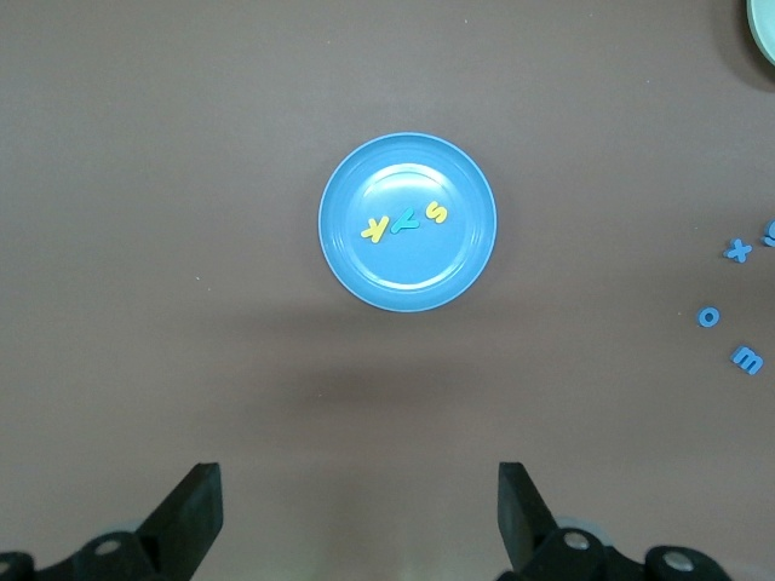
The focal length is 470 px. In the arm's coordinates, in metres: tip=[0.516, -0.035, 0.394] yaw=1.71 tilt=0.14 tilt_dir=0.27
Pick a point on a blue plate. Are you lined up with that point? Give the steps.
Blue plate: at (365, 272)
Going straight down, the gripper lands at: (376, 274)
Gap right in the picture ≈ -0.013 m
Gap up in the picture ≈ 0.003 m
Picture right, in the arm's axes = (cos(yaw), sin(yaw)) = (cos(1.71), sin(1.71)) = (-0.139, 0.990)
Picture up, in the arm's axes = (-sin(yaw), cos(yaw)) = (-0.990, -0.139)
Move = gap right · picture right + gap up · picture up = -0.013 · (-0.139, 0.990) + 0.003 · (-0.990, -0.139) = (-0.001, -0.013) m
Goal = tip + move = (0.516, -0.035) + (-0.001, -0.013) = (0.515, -0.048) m
Distance to move = √((-0.001)² + (-0.013)²) = 0.013 m
Lined up (within 0.02 m)? 0.013 < 0.02, so yes
